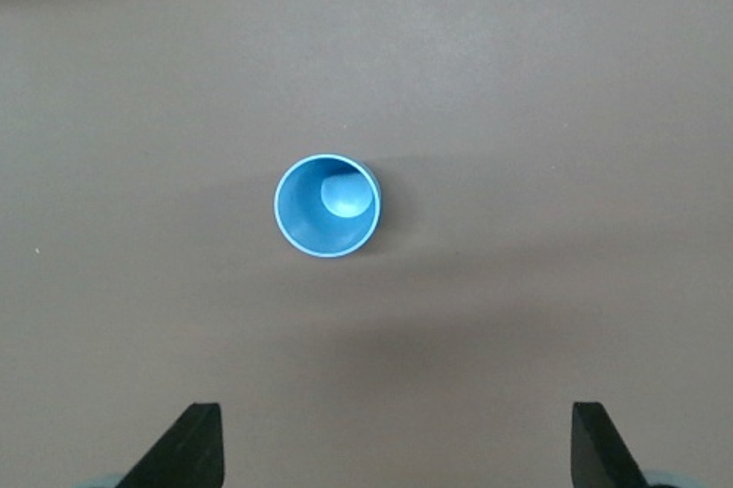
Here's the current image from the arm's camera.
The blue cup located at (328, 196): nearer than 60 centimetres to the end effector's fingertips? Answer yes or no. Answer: Yes.
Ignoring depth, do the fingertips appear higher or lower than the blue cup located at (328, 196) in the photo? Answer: Lower.
